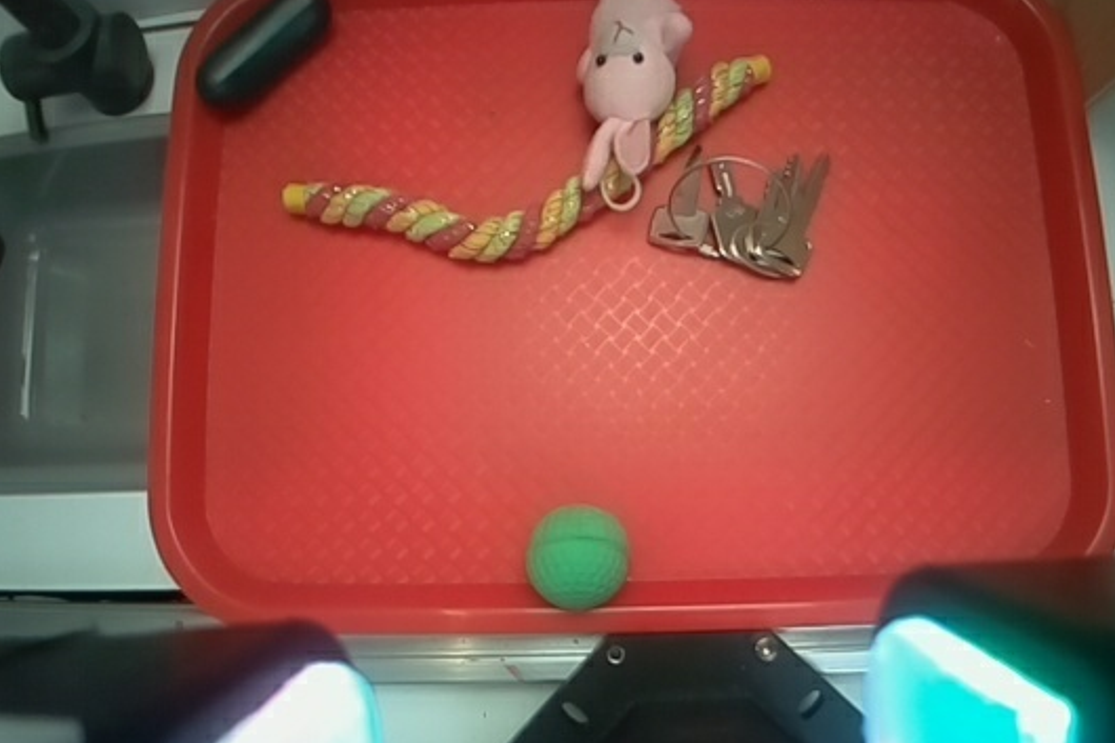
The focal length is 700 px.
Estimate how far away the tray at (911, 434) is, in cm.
29.9
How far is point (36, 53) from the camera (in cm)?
27.6
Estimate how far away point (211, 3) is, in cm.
31.5
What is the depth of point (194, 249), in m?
0.293
